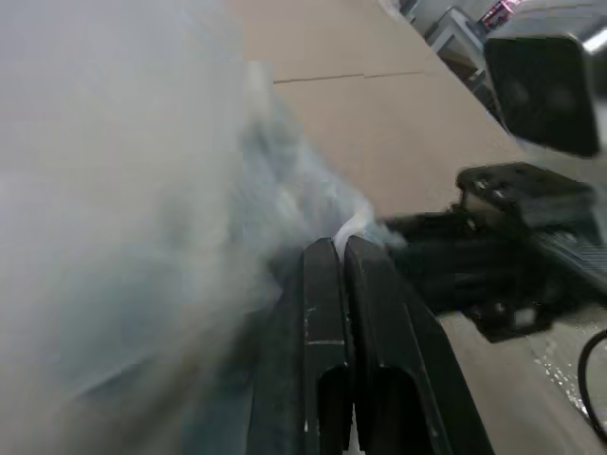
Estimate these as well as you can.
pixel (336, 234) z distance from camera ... 0.106 m
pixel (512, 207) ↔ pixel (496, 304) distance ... 0.035 m
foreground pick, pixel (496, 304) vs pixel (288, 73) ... pixel (496, 304)
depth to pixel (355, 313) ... 0.070 m
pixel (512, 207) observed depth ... 0.126 m
